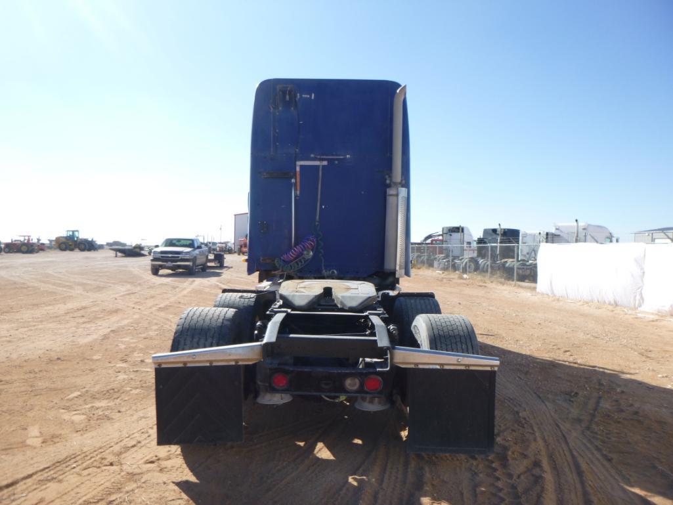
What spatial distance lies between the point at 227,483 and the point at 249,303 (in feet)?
5.64

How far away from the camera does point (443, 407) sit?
3.43 metres

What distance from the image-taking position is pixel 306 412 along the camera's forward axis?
15.6 ft

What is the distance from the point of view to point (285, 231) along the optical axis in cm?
588

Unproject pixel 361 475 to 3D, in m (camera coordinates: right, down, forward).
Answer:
(0.19, 1.69, 3.46)

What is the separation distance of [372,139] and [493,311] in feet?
29.3

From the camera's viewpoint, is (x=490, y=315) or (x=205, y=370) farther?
(x=490, y=315)

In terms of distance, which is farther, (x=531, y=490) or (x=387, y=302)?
(x=387, y=302)

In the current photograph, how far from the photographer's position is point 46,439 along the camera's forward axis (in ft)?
12.9

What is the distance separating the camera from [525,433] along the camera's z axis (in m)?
4.32

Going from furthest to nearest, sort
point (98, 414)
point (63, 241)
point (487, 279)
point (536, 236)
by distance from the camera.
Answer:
point (63, 241) → point (536, 236) → point (487, 279) → point (98, 414)

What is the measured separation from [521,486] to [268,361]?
2.08m

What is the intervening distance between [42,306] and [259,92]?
9.43m

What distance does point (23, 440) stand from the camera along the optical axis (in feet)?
12.8

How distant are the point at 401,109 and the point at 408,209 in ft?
4.09

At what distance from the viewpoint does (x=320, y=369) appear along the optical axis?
338cm

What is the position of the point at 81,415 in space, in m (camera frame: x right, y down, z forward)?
(-2.54, 1.62, 4.52)

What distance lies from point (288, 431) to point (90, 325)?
22.5 ft

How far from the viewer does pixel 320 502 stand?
3088 millimetres

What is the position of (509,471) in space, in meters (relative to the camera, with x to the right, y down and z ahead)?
(1.35, 1.72, 3.57)

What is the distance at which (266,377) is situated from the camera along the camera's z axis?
11.4 feet

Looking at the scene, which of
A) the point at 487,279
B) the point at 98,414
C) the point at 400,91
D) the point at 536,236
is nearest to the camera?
the point at 98,414

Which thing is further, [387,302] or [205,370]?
[387,302]
